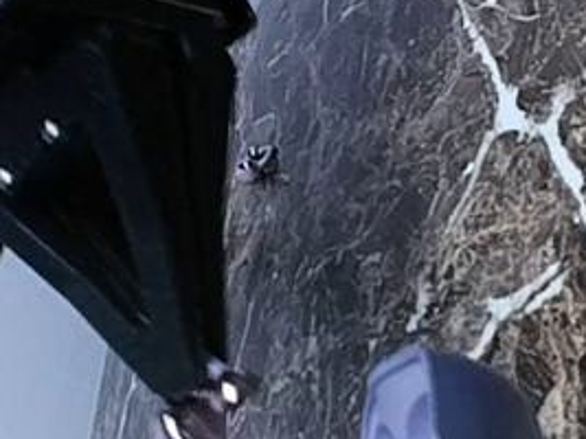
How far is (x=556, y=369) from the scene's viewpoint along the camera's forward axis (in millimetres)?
175

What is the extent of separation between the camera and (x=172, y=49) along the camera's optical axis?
0.167 meters

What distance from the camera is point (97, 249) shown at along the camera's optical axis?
0.177m

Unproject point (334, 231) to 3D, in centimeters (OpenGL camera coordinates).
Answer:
(1.8, -0.5, -33.3)

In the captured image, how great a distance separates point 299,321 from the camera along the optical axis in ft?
1.100

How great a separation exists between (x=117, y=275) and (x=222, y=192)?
32mm

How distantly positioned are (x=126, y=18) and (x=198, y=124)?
2.9cm

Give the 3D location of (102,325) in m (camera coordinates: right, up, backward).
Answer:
(-0.044, -0.025, -0.170)

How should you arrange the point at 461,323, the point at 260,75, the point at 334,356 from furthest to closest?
1. the point at 260,75
2. the point at 334,356
3. the point at 461,323

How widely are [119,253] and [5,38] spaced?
0.061m

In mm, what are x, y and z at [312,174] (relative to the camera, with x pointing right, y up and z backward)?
(10, 23, -385)

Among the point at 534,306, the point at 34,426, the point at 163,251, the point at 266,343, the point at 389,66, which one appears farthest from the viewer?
the point at 34,426

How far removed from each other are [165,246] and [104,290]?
0.023m

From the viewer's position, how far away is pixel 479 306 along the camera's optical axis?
8.47 inches

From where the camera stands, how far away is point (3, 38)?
0.459ft

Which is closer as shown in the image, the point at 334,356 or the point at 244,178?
the point at 334,356

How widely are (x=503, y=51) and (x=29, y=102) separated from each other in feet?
0.529

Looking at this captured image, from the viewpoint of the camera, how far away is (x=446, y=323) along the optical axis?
22.8cm

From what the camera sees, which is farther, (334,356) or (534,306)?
(334,356)

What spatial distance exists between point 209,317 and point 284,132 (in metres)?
0.302

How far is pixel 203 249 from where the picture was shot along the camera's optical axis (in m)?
0.165

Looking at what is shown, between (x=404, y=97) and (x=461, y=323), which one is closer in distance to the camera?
(x=461, y=323)

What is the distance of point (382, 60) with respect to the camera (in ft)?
1.137
